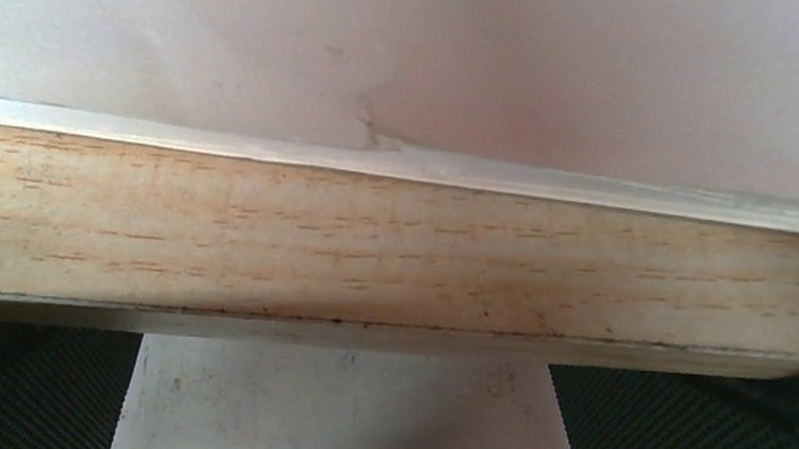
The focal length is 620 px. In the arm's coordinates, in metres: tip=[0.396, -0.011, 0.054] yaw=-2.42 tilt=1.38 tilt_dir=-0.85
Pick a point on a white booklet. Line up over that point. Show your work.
White booklet: pixel (591, 11)
Going straight down, the gripper lands at: (342, 273)
Error right in the image ≈ 0.025 m
Error up in the image ≈ -0.008 m (measured parallel to the ground, though from here the point appears above the landing spot)
Image right, in the arm's axes = (cos(yaw), sin(yaw)) = (cos(-2.42), sin(-2.42)) = (-0.751, -0.661)
Image up, in the arm's axes = (-sin(yaw), cos(yaw)) = (0.661, -0.751)
Move = error right × image right + error up × image up = 0.025 × (-0.751, -0.661) + (-0.008) × (0.661, -0.751) = (-0.024, -0.011) m
Goal = tip + move = (0.396, -0.011) + (-0.024, -0.011) = (0.372, -0.022) m
Distance to move = √((-0.024)² + (-0.011)²) = 0.026 m
Lined up before moving (within 0.02 m)? 0.026 ≥ 0.02, so no
